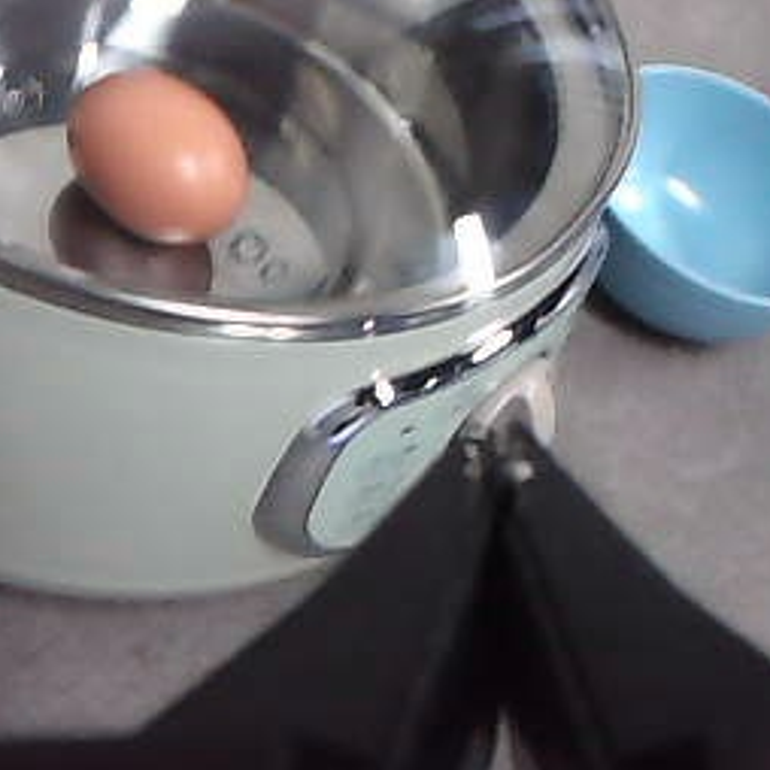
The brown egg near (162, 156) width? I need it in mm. I'd say 55 millimetres.
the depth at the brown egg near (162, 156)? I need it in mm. Roughly 381 millimetres.
